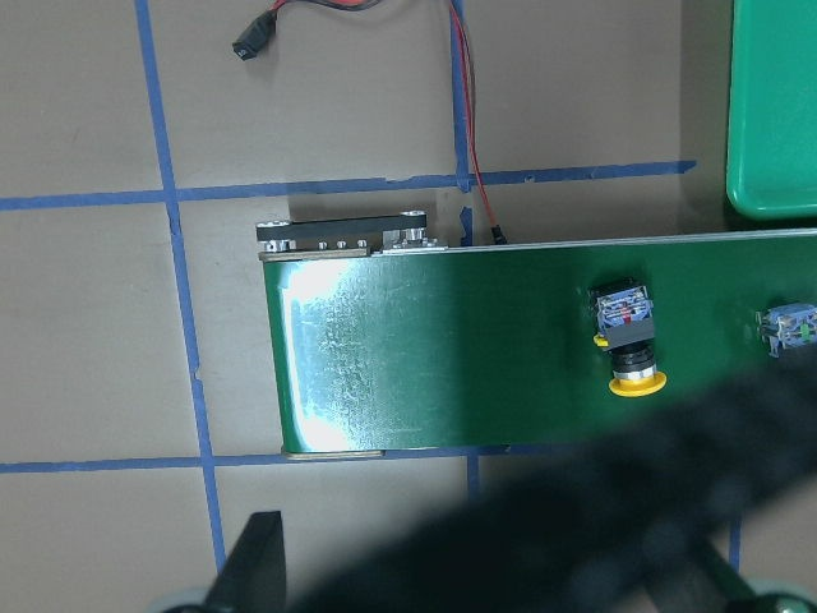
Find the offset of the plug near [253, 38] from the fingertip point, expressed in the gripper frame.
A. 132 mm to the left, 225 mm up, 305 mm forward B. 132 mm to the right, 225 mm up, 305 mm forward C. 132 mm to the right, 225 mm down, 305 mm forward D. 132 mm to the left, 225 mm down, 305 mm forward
A.
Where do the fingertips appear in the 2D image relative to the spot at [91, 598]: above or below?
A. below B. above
B.
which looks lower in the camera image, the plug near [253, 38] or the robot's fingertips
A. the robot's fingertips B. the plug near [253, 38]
A.
